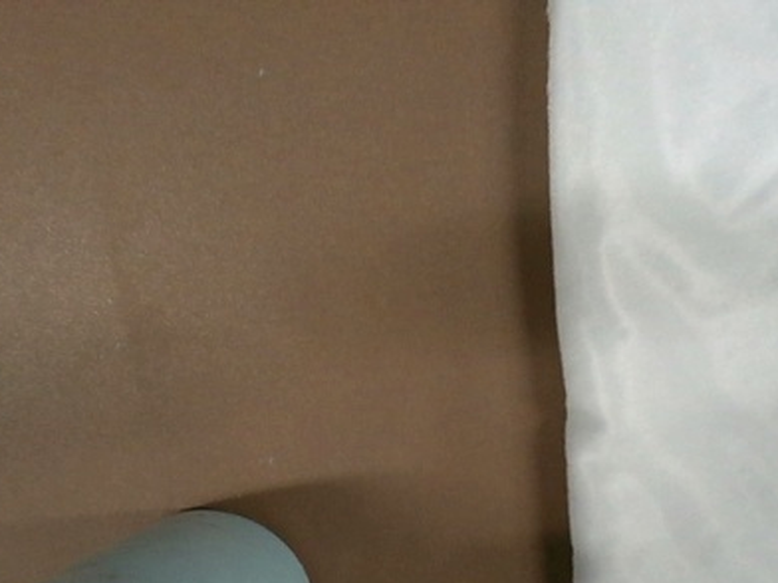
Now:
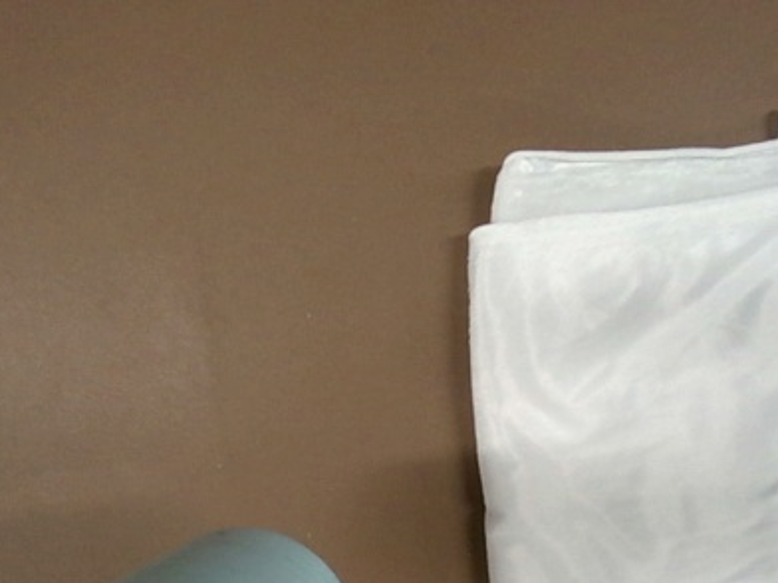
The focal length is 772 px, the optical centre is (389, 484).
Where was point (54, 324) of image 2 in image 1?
out of view
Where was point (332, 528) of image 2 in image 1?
[310, 449]
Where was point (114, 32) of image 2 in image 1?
out of view
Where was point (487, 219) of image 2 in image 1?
out of view
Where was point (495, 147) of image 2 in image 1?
out of view
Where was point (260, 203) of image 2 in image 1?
out of view
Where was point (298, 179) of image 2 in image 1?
out of view
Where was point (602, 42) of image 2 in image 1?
out of view
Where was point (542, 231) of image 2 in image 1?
out of view
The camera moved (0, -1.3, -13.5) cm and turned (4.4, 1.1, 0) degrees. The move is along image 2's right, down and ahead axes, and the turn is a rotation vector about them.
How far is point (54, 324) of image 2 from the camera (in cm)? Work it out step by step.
Match in image 1: out of view, so can't triangulate
Estimated depth ≈ 32.4 cm
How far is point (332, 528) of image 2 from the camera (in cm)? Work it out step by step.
Match in image 1: (310, 449)
Lens distortion: small
Without the rotation = (310, 449) rotated by (-4.4, -1.1, 0) degrees = (295, 508)
Parallax in x = 295 - 332 = -37 px
Pixels from centre = 295 - 389 = -94 px
Depth = (focal length * move right - pixels from centre * move ahead) / parallax = (772 * 0 - (-94) * (-13.5)) / (-37) = (0 - 1269) / (-37) = -1269 / (-37) = 34.3 cm
